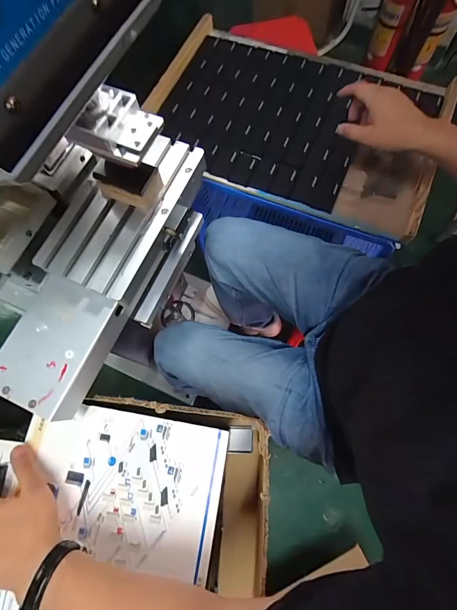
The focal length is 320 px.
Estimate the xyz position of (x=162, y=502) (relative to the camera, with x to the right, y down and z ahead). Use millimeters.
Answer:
(-87, 260, 422)

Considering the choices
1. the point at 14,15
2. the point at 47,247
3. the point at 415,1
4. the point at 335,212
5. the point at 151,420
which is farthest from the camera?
the point at 415,1

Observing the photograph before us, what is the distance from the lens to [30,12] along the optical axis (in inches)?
5.47

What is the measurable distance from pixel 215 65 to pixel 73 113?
0.725m

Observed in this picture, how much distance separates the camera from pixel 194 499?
419 millimetres

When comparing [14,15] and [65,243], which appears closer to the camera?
[14,15]

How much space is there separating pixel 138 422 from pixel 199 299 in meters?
0.685

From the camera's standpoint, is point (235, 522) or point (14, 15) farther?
point (235, 522)

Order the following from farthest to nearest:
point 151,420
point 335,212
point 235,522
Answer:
point 335,212 > point 235,522 > point 151,420

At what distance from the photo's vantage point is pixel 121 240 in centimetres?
40.6

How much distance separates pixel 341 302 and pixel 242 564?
17.41 inches

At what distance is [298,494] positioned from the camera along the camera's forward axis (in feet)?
3.425

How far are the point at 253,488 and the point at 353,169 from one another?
62.6 cm

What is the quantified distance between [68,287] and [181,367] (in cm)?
24.6

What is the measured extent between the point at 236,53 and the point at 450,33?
4.256 feet

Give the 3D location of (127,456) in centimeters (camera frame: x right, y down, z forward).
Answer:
(-14.1, 21.0, 44.1)

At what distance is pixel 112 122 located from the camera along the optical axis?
328 mm

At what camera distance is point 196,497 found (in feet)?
1.376

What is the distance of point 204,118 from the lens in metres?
0.691

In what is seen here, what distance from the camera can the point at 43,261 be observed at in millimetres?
402

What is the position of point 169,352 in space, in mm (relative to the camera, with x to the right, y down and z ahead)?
(-107, 86, 579)

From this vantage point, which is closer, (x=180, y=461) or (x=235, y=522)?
(x=180, y=461)

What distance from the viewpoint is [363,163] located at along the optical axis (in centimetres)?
64.1
